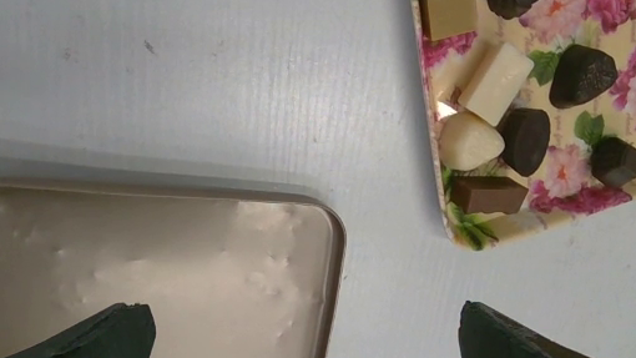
**Question:** Which way, left or right, is the wrong direction to pan the camera to centre the brown chocolate at (484, 195)?
**Answer:** Left.

**Question:** Imagine arms parked at each side of the frame. Which arm, right or left, would need to stretch more to reach the dark chocolate at (525, 126)?
**Answer:** Left.

**Question:** If I poke the brown chocolate at (484, 195) on its left side, will it slide toward the centre of the photo?
**Answer:** No.

**Question:** Cropping away the half of the image without the dark chocolate at (525, 126), which half would be kept, right or left?
**Answer:** Right.

**Question:** Ranking the objects by how close they appear to the image's bottom edge, closest first, does the dark chocolate at (525, 126) rank above the brown chocolate at (484, 195)?
**Answer:** No.

